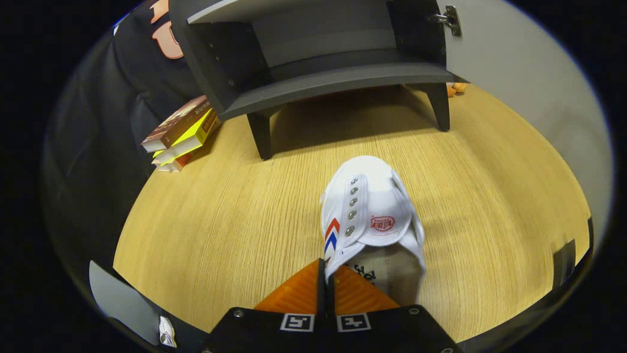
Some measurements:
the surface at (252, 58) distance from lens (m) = 0.365
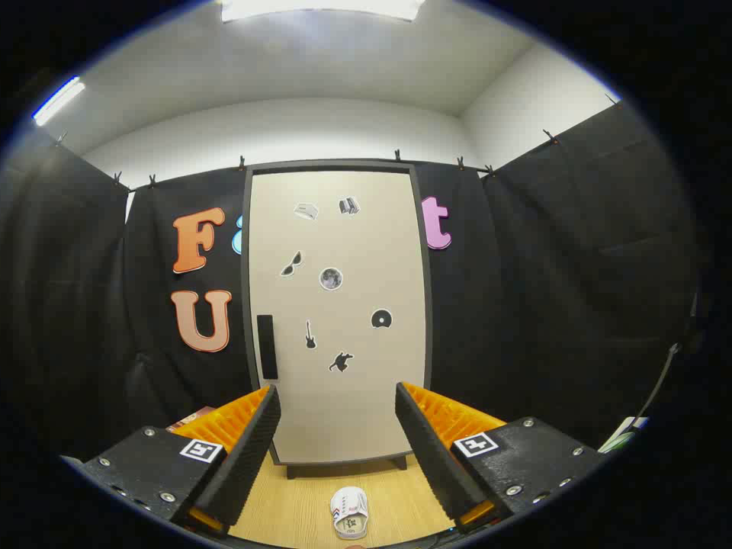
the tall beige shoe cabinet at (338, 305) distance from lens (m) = 0.457
